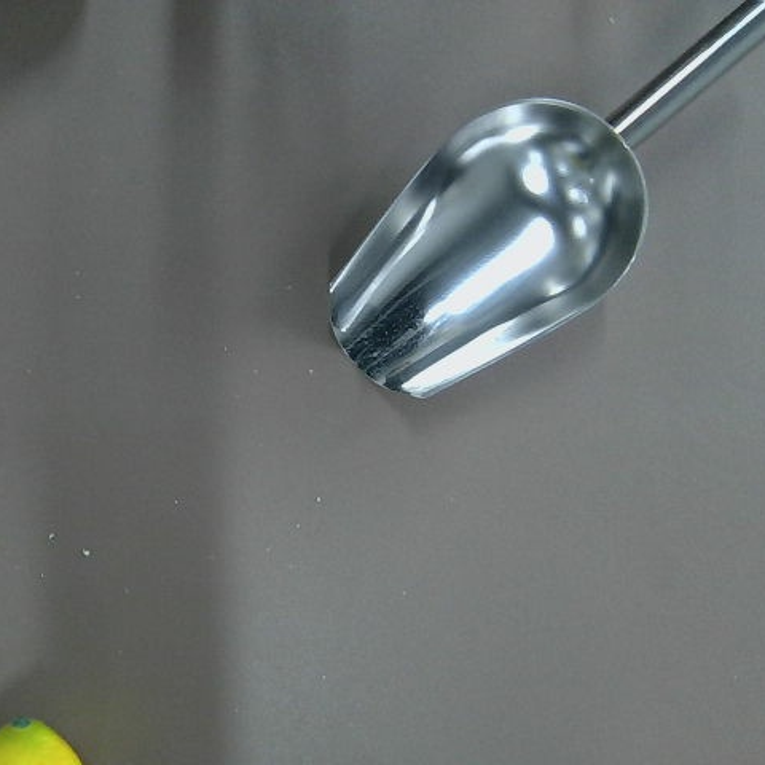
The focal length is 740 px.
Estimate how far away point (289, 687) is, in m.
0.366
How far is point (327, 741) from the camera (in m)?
0.365
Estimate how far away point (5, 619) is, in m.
0.369
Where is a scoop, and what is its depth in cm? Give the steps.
Location: (491, 246)
Endpoints: (496, 108), (636, 248)
Apparent span = sqrt((636 - 496)^2 + (248 - 108)^2) = 198 px
Actual span ≈ 8.8 cm
Distance = focal length * actual span / apparent span = 740 * 8.8 / 198 = 32.9 cm
